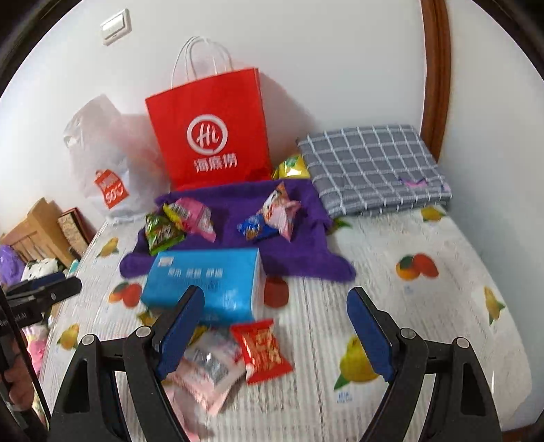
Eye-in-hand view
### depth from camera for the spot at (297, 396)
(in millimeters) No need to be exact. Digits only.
165

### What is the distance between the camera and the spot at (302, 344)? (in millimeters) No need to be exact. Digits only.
217

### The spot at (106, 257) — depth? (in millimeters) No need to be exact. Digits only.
375

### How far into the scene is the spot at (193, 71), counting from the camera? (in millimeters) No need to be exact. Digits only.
376

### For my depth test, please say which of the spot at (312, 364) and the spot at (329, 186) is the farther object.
spot at (329, 186)

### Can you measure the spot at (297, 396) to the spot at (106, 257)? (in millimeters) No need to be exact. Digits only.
474

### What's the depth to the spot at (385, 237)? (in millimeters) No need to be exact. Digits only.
327

